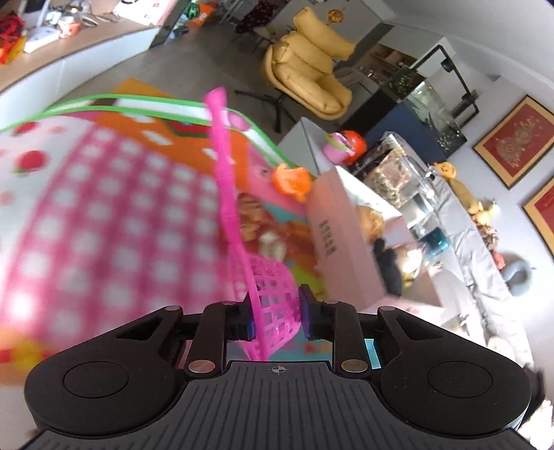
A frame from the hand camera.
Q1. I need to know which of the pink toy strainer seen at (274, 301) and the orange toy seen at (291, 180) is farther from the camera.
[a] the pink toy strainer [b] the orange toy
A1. [b]

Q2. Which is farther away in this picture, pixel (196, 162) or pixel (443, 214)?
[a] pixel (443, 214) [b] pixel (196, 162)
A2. [a]

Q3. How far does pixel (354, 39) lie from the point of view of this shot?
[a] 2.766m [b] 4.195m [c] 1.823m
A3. [b]

